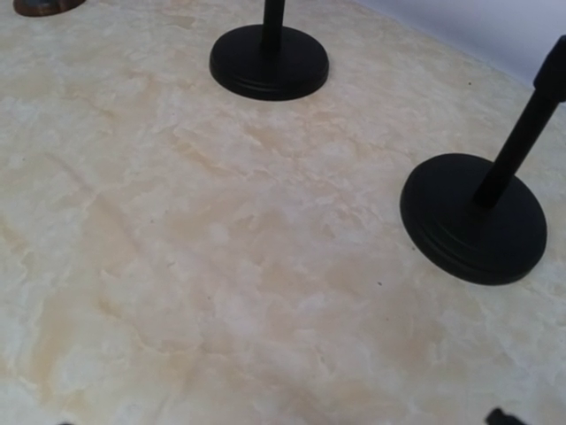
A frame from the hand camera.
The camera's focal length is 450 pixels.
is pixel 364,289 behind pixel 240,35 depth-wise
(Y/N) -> N.
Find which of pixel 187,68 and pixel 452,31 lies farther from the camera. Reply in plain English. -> In terms of distance to the camera, between pixel 187,68 and pixel 452,31 the larger belongs to pixel 452,31.
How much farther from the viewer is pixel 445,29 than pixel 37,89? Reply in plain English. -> Pixel 445,29 is farther from the camera than pixel 37,89 by 13.5 cm.
